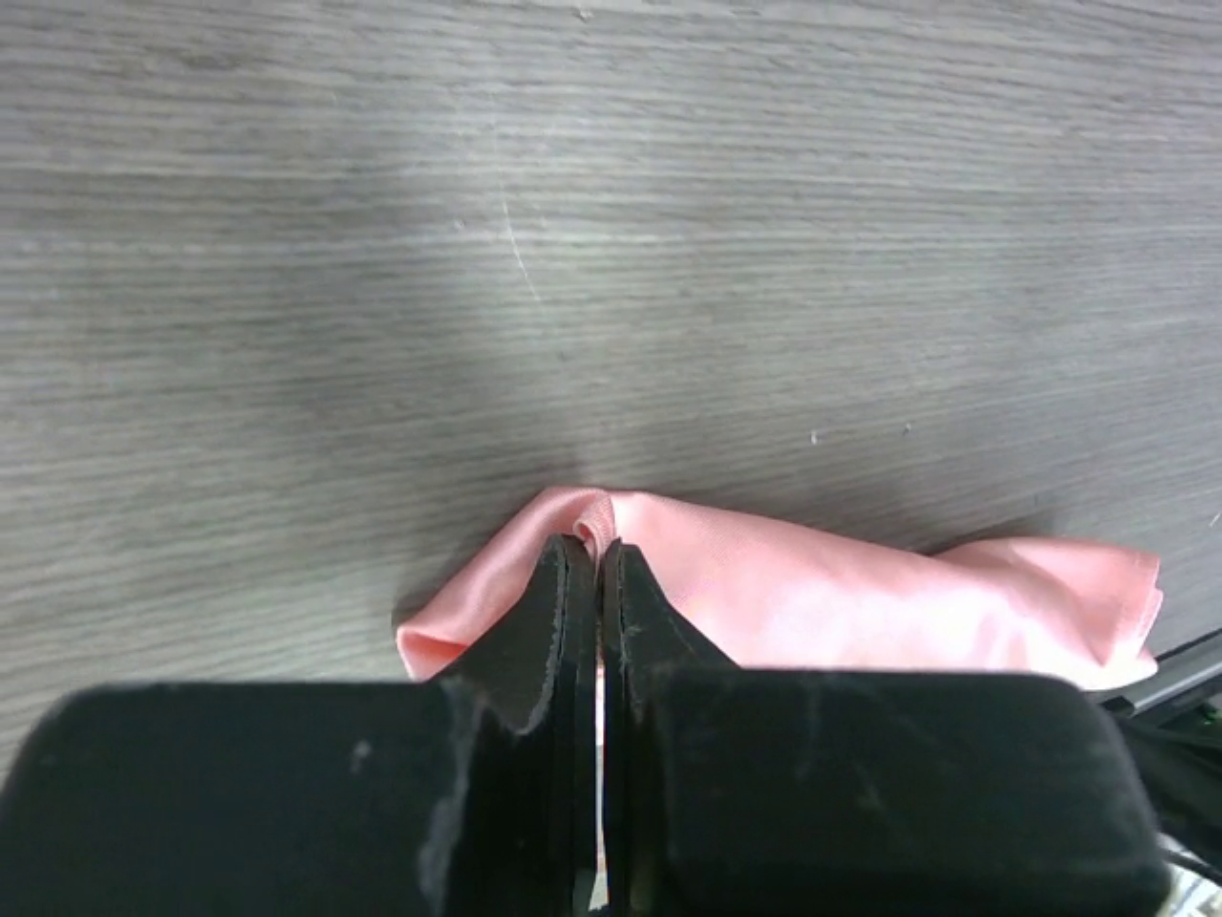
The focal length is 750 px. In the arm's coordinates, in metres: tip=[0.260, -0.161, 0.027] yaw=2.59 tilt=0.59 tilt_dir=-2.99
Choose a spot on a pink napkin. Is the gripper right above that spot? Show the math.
Pink napkin: at (791, 597)
Where the gripper would land: (569, 523)
Error right in the picture ≈ 0.054 m
Error up in the picture ≈ -0.031 m
Picture right, in the arm's axes = (cos(yaw), sin(yaw)) = (cos(2.59), sin(2.59)) = (-0.852, 0.524)
Picture up, in the arm's axes = (-sin(yaw), cos(yaw)) = (-0.524, -0.852)
Move = error right × picture right + error up × picture up = 0.054 × (-0.852, 0.524) + (-0.031) × (-0.524, -0.852) = (-0.030, 0.055) m
Goal = tip + move = (0.260, -0.161) + (-0.030, 0.055) = (0.230, -0.106) m
Distance to move = √((-0.030)² + 0.055²) = 0.063 m
Lined up (within 0.02 m)? 0.063 ≥ 0.02, so no
